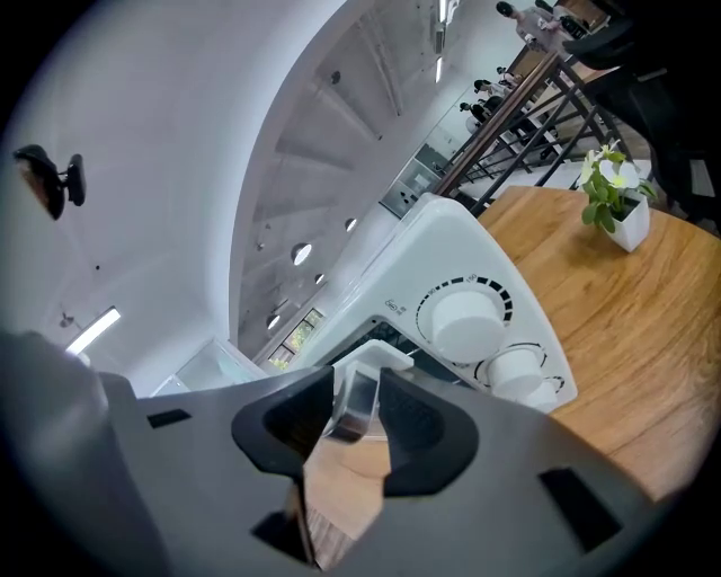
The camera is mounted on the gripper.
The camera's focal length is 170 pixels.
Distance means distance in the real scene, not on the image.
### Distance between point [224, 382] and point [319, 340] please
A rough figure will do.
5.2m

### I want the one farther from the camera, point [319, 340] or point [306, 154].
point [306, 154]

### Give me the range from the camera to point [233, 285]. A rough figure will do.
1.9m

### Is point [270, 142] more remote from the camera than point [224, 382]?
no

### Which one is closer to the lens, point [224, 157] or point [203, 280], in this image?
point [224, 157]

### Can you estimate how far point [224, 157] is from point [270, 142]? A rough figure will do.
0.5m

